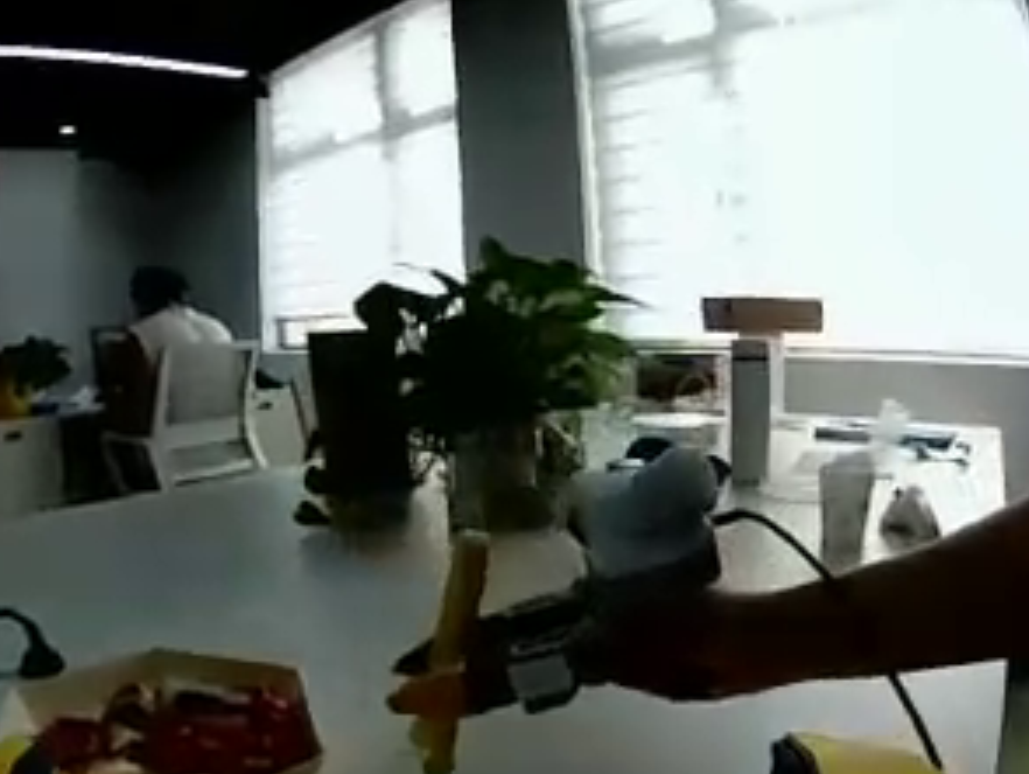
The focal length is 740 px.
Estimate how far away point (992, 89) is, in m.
1.473
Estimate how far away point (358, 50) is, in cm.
345.3
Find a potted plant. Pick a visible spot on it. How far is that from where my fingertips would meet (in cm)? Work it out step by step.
Where the fingertips would meet: at (403, 710), depth: about 12.4 cm
Potted plant: at (509, 348), depth: about 90.0 cm
Forward = object depth - fingertip depth = 90.0 - 12.4 = 77.6 cm
Right of the fingertips: about 11.5 cm
Down from the fingertips: about -14.7 cm
Total distance = sqrt(forward^2 + right^2 + down^2) = sqrt(77.6^2 + 11.5^2 + (-14.7)^2) = 79.8 cm
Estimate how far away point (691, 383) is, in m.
1.874
